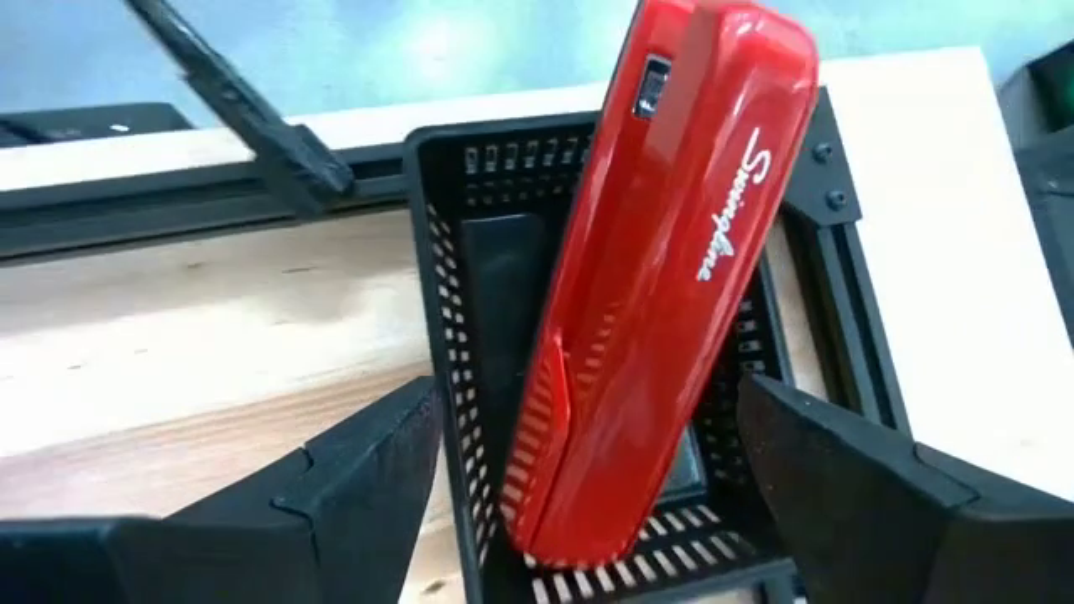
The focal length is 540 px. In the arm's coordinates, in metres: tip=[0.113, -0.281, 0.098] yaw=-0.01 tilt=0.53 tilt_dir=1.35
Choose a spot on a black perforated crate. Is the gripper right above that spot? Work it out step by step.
Black perforated crate: at (494, 170)
Going straight down, the gripper lands at: (569, 395)
Gap right in the picture: about -0.021 m
Gap up in the picture: about 0.077 m
Picture right, in the arm's axes = (cos(yaw), sin(yaw)) = (cos(-0.01), sin(-0.01)) = (1.000, -0.010)
Picture up, in the arm's axes = (-sin(yaw), cos(yaw)) = (0.010, 1.000)
Move = gap right * picture right + gap up * picture up = -0.021 * (1.000, -0.010) + 0.077 * (0.010, 1.000) = (-0.020, 0.077) m
New position = tip + move = (0.113, -0.281) + (-0.020, 0.077) = (0.093, -0.204) m
Length of the move = sqrt((-0.020)^2 + 0.077^2) = 0.080 m
Lined up (within 0.02 m)? 0.080 >= 0.02, so no
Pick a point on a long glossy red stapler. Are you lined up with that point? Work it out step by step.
Long glossy red stapler: at (710, 101)
Going straight down, the gripper lands at: (569, 395)
Gap right in the picture: about 0.024 m
Gap up in the picture: about 0.064 m
Picture right, in the arm's axes = (cos(yaw), sin(yaw)) = (cos(-0.01), sin(-0.01)) = (1.000, -0.010)
Picture up, in the arm's axes = (-sin(yaw), cos(yaw)) = (0.010, 1.000)
Move = gap right * picture right + gap up * picture up = 0.024 * (1.000, -0.010) + 0.064 * (0.010, 1.000) = (0.025, 0.064) m
New position = tip + move = (0.113, -0.281) + (0.025, 0.064) = (0.138, -0.217) m
Length of the move = sqrt(0.025^2 + 0.064^2) = 0.069 m
Lined up (within 0.02 m)? 0.069 >= 0.02, so no
